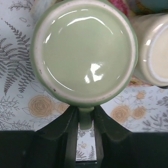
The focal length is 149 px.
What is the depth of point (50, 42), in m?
0.097
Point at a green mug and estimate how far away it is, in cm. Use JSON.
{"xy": [84, 48], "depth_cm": 10.2}
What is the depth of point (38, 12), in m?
0.143
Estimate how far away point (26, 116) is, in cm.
23.9
